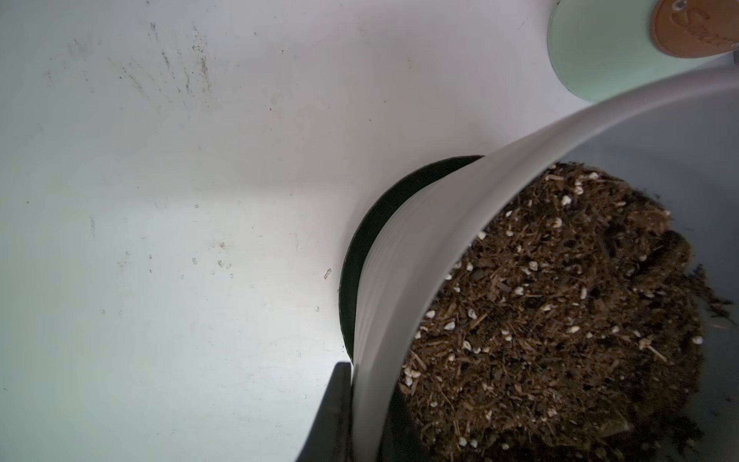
Lining my fingers up with the soil takes a sideways move of 10.5 centimetres right.
To be level with the soil, the gripper must still advance 3.5 centimetres.
